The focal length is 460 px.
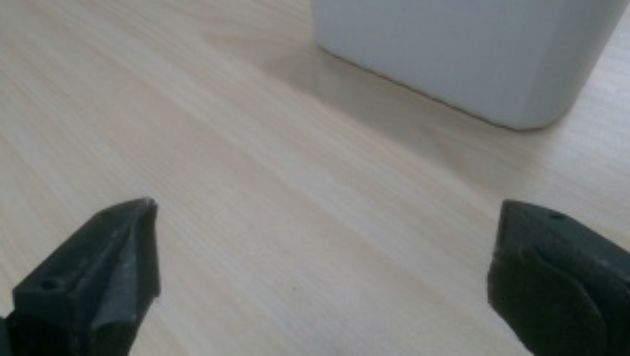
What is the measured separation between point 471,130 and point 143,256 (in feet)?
0.604

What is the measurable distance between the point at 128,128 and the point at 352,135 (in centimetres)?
12.1

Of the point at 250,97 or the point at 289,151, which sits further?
the point at 250,97

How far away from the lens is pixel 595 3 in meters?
0.174

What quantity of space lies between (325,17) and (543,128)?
0.413ft

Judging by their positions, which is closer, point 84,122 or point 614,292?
point 614,292

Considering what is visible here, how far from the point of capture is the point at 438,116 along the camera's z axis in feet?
0.776

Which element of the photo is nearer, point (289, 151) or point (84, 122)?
point (289, 151)

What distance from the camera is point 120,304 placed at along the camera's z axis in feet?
0.246

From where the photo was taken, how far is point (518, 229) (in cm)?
9.2

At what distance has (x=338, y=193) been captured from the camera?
0.208 metres

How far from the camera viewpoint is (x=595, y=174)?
0.209 metres

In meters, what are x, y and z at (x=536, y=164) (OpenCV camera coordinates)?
(0.100, -0.006, 0.214)

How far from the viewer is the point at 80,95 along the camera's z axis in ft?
0.865

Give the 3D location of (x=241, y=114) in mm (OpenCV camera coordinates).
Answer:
(-40, -34, 245)

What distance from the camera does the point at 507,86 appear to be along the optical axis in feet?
0.688

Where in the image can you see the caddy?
[478,13]

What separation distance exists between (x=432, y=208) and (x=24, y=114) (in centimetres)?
23.3
